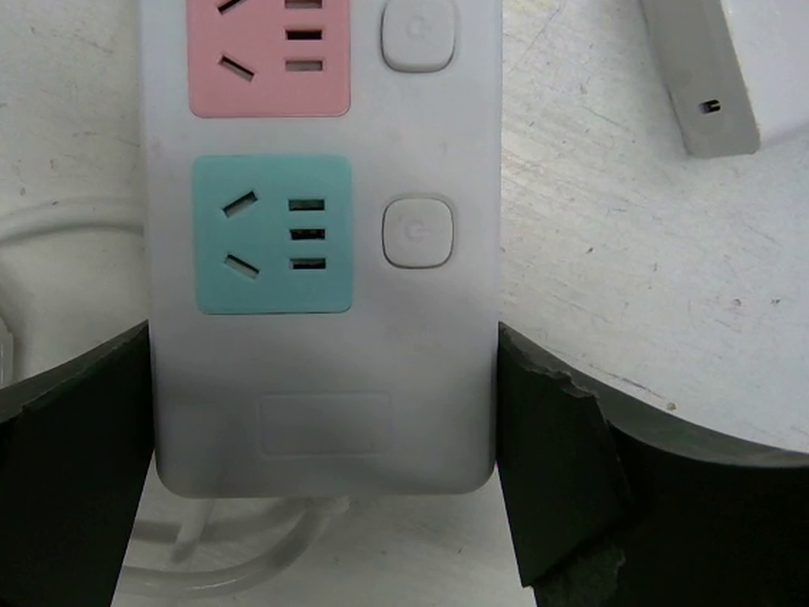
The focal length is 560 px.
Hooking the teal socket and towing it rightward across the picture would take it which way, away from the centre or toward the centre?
toward the centre
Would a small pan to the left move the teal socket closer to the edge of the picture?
no
